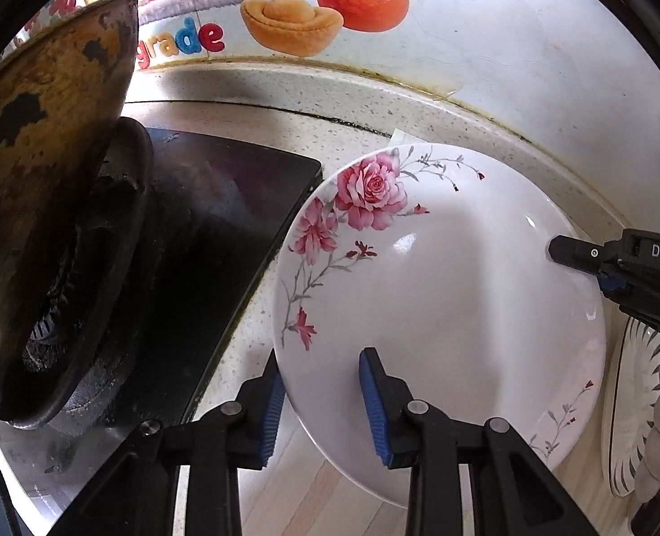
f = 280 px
the rose plate seen at [446, 301] range from camera = 15.6 centimeters
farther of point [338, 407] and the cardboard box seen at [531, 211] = no cardboard box in this image
black stove position in the image = [212, 229]
3D distance between point [222, 225] and point [359, 212] = 8.4 centimeters
